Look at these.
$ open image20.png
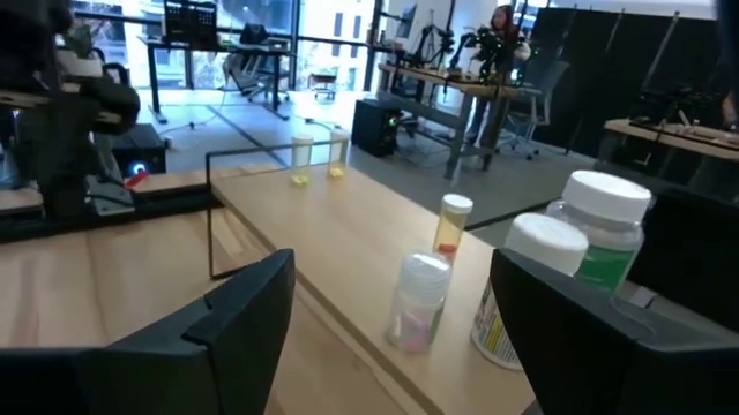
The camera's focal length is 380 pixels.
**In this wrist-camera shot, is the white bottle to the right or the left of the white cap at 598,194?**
left

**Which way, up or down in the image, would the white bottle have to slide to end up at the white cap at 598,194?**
up

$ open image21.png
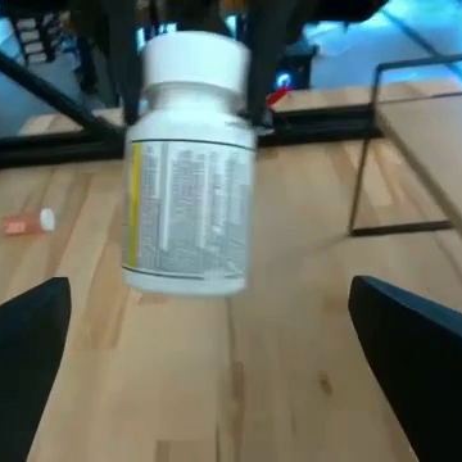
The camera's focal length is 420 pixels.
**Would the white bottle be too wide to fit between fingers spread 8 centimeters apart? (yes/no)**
no

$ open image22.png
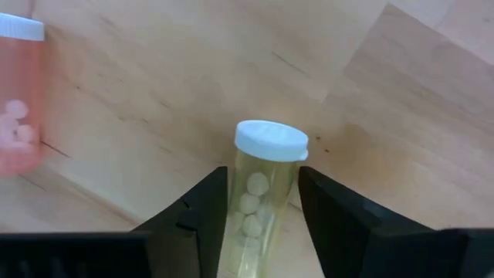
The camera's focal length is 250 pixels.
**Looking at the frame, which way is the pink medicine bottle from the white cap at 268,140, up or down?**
up

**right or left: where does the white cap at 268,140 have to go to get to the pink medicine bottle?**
left

